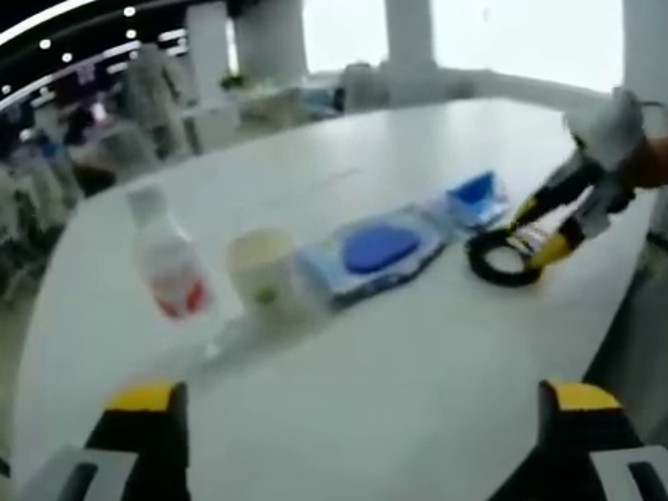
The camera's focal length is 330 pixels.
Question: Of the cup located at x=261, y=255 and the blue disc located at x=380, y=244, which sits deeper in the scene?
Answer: blue disc

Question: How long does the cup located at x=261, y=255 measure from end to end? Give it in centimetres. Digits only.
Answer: 9.2

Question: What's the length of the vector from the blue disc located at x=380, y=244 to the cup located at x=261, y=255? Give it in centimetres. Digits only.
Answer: 17.0

